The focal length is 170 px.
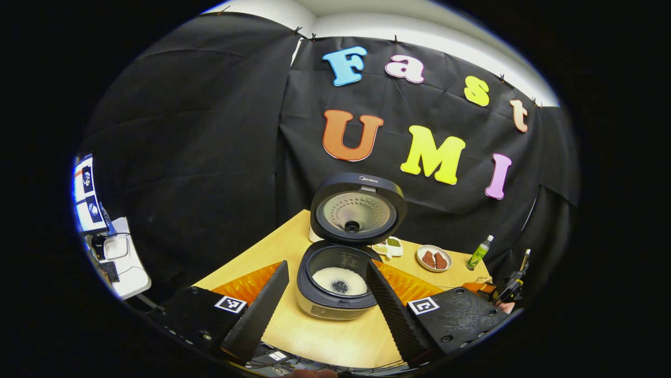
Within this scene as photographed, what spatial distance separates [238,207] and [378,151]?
2.716ft

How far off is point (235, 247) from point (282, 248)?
1.674 ft

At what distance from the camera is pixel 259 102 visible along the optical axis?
73.3cm

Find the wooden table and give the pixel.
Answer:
(292, 330)

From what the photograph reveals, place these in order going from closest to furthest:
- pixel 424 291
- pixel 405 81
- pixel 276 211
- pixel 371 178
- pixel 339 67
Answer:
pixel 424 291
pixel 371 178
pixel 405 81
pixel 339 67
pixel 276 211

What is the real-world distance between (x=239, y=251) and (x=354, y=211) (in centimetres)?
89.9

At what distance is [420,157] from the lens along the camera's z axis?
786 mm

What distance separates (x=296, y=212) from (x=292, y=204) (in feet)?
0.19

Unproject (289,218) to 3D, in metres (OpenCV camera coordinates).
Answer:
(-0.307, 0.222, 1.080)

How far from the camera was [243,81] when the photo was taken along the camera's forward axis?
58.7 centimetres

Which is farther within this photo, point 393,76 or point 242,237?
point 242,237

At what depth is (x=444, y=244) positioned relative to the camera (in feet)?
2.66

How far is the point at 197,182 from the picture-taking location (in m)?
0.58

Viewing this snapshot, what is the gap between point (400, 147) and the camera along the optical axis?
31.74 inches

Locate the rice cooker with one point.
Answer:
(335, 285)

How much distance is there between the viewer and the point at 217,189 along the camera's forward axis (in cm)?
68.7

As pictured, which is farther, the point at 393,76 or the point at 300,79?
the point at 300,79

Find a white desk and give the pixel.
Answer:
[125, 264]

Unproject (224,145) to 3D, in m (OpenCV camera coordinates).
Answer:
(-0.526, -0.240, 0.656)

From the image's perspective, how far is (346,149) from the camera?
0.89 metres
